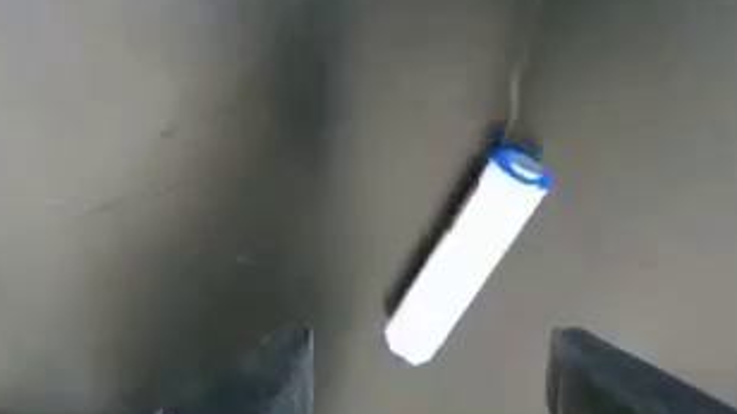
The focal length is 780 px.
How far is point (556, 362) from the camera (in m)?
0.10
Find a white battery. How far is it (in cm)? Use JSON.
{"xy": [513, 185], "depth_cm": 13.6}
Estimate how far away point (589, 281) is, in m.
0.15
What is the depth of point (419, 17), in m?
0.12
